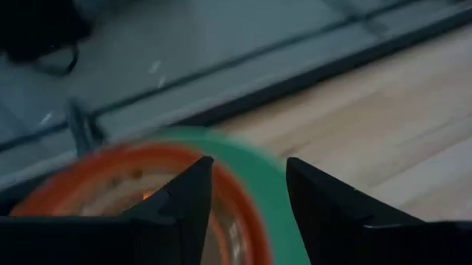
- fingertip-to-green plate at column 257, row 169 distance: 8.3 cm
